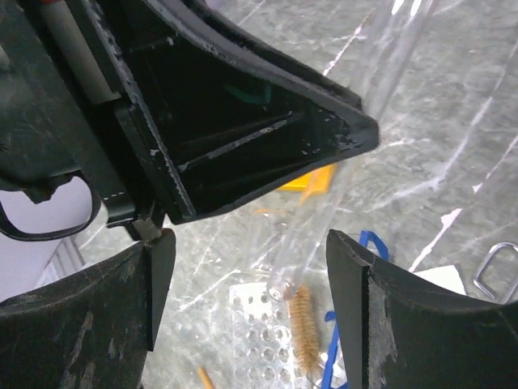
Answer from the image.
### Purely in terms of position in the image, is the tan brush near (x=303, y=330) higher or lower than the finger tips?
Lower

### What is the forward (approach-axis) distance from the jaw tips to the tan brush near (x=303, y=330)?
About 43 mm

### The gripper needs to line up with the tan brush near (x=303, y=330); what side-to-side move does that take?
Right 47 mm

